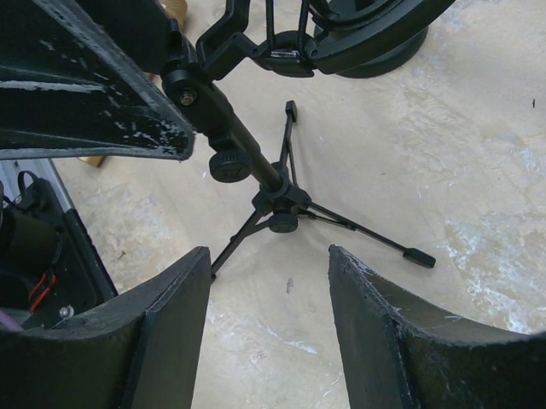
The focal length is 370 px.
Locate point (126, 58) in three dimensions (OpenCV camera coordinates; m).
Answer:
(-0.046, -0.046, 0.116)

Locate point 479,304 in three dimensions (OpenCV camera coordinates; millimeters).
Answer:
(146, 71, 260)

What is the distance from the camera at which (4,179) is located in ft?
1.590

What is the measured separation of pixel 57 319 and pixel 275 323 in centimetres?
23.2

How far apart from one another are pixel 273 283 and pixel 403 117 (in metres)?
0.185

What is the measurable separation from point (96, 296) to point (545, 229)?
389 millimetres

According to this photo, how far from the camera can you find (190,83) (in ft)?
0.546

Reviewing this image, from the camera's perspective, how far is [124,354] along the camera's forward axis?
7.0cm

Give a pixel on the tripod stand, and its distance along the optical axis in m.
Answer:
(278, 204), 0.272 m

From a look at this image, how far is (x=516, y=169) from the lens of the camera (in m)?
0.282

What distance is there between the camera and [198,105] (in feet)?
0.573

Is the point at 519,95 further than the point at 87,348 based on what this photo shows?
Yes

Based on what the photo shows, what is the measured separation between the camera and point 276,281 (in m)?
0.317

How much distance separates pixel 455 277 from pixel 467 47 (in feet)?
0.678

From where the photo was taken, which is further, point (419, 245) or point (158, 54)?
point (419, 245)

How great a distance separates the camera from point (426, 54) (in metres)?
0.342

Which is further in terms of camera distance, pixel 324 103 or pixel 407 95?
pixel 324 103

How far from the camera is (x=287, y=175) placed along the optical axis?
0.269 m
